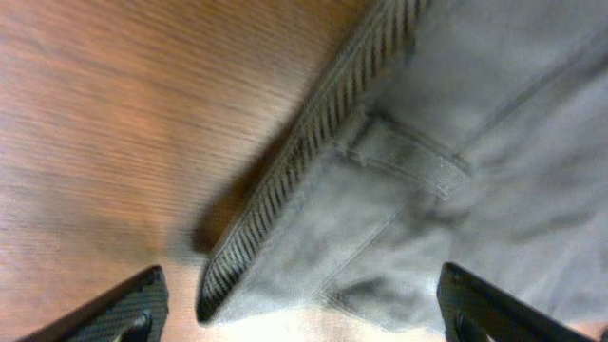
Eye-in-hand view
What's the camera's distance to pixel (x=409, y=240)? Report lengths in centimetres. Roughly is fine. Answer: Approximately 12 cm.
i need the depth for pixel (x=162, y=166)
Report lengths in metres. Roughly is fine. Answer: Approximately 0.08 m.
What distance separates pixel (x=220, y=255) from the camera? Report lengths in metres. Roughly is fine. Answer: Approximately 0.10 m.
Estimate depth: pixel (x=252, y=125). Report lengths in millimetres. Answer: Approximately 74 mm.
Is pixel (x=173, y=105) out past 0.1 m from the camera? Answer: No.
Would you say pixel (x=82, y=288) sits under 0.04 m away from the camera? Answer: No.
